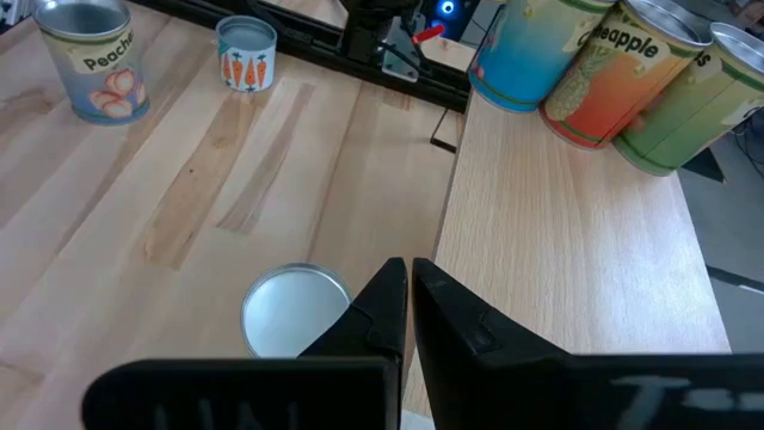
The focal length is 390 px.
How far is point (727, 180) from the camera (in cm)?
241.2
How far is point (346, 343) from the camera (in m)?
0.062
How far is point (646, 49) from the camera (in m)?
0.268
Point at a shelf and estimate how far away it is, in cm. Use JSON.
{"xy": [573, 250], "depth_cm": 25.0}
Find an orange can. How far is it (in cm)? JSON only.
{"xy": [621, 72], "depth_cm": 28.4}
